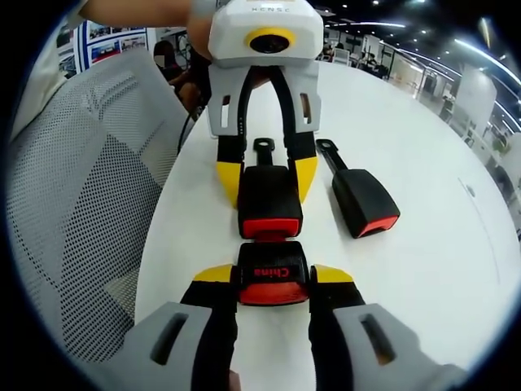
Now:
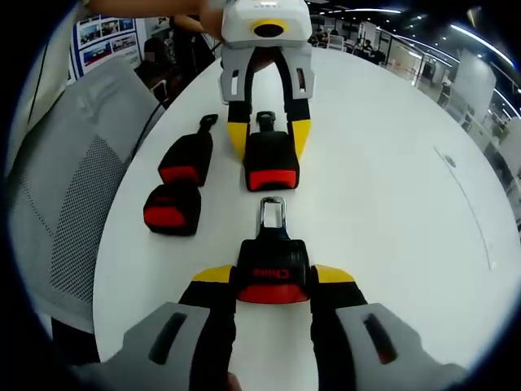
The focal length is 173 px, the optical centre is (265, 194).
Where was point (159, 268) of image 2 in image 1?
[255, 341]
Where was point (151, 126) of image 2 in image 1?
[184, 139]
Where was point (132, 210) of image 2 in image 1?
[187, 264]
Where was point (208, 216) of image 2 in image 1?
hidden
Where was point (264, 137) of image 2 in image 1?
moved
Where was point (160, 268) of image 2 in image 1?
[258, 341]
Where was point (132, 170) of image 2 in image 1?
[170, 201]
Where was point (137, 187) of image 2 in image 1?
[187, 229]
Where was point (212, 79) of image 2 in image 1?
hidden
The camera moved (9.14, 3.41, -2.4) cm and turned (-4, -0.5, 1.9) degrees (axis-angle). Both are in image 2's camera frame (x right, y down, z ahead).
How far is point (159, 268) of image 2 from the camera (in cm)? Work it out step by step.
Match in image 1: (255, 341)
Lens distortion: too large to triangulate
Depth ≈ 12.2 cm
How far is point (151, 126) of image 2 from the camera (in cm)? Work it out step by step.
Match in image 1: (184, 139)
Lens distortion: too large to triangulate
Depth ≈ 27.4 cm
